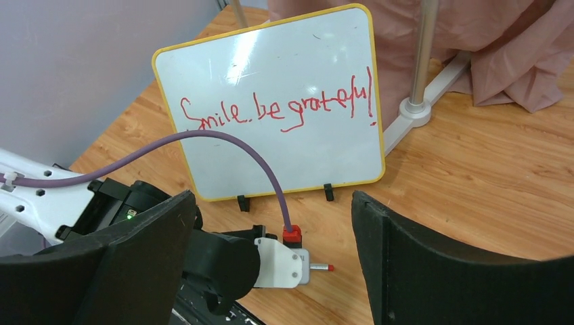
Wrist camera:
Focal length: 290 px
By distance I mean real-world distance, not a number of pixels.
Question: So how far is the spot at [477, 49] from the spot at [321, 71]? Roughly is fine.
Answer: 27 centimeters

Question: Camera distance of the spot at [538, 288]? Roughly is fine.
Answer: 4 centimeters

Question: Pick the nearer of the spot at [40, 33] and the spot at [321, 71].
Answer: The spot at [321, 71]

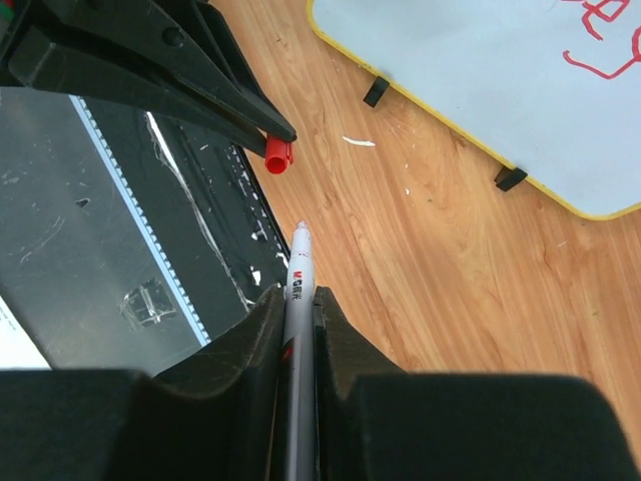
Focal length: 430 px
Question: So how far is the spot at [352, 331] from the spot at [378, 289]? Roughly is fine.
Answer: 37 centimeters

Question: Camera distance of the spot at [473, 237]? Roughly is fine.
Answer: 46 centimeters

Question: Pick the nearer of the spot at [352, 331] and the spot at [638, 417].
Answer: The spot at [352, 331]

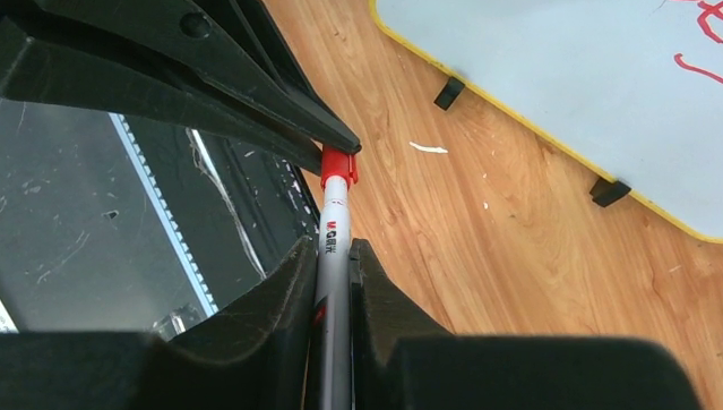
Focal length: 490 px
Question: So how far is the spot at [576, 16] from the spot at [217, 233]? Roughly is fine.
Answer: 33 centimeters

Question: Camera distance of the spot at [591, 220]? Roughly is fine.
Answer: 43 centimeters

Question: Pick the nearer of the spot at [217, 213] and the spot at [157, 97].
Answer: The spot at [157, 97]

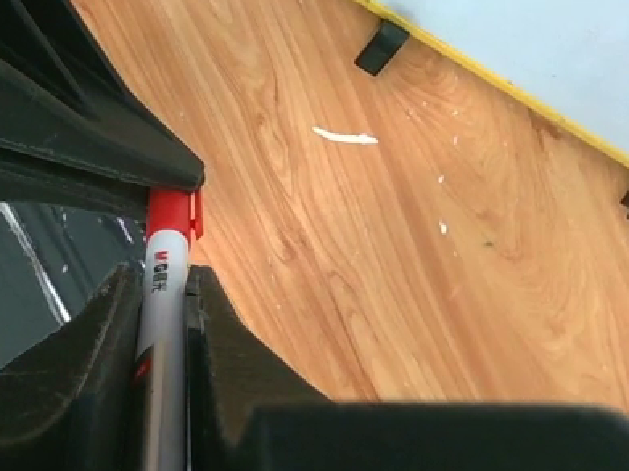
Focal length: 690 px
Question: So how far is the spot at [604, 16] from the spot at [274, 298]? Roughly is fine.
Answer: 21 centimeters

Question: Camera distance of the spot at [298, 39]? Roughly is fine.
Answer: 35 centimeters

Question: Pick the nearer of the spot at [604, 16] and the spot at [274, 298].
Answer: The spot at [604, 16]

